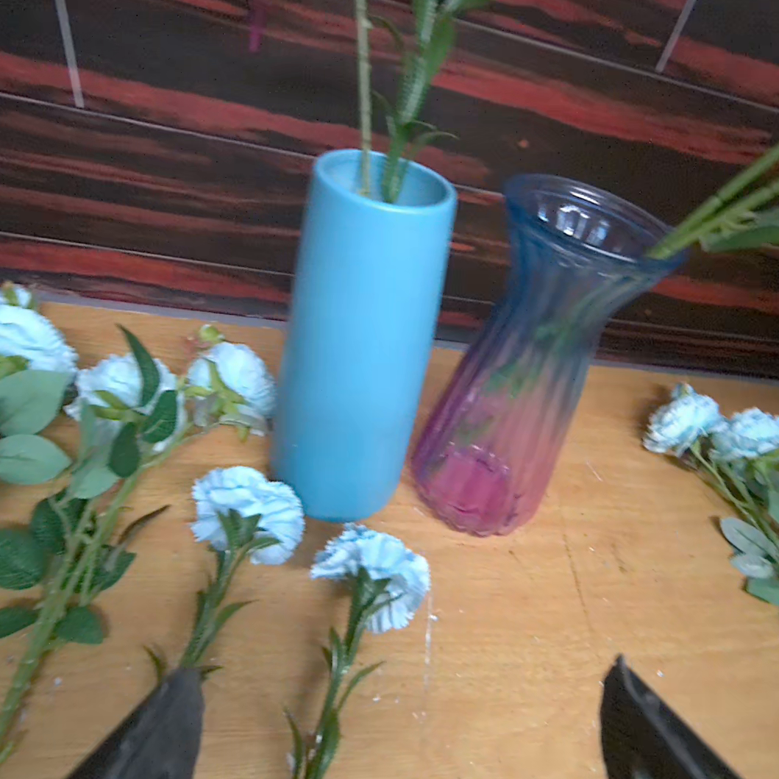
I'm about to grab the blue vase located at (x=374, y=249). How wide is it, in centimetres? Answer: 8.0
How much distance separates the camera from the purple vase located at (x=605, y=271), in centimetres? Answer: 23.6
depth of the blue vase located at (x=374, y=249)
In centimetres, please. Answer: 23.1
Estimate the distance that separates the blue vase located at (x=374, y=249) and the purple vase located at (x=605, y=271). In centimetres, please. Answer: 11.0
